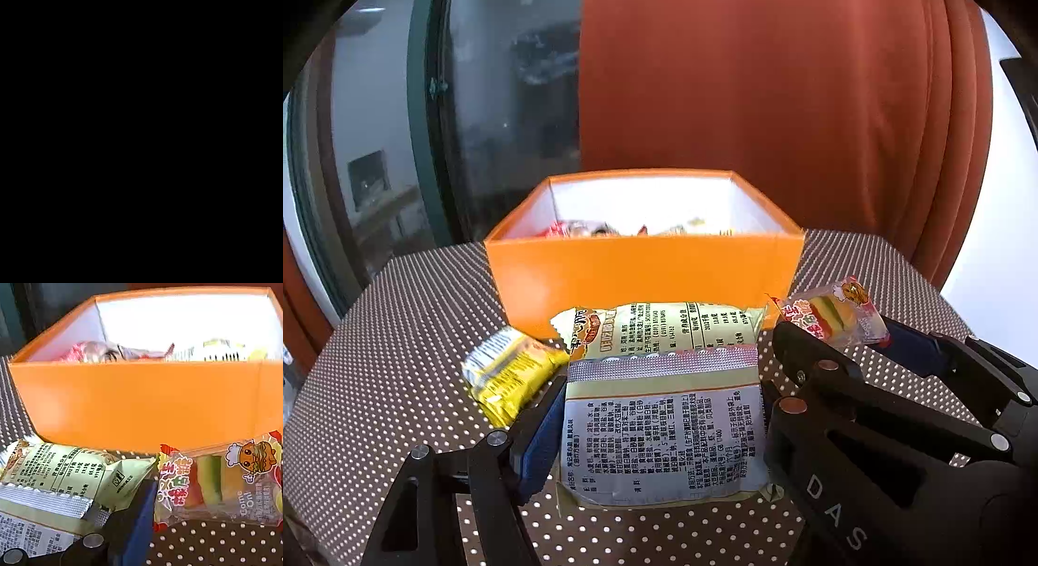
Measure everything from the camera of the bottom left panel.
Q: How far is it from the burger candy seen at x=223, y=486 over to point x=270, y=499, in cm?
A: About 2.0cm.
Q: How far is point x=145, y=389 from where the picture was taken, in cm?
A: About 23.5cm.
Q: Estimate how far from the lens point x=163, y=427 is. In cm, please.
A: About 26.2cm.
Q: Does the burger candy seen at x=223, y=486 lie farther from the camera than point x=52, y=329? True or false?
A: False.
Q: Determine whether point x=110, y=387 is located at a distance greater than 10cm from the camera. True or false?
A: True.
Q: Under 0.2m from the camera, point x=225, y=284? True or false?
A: False.
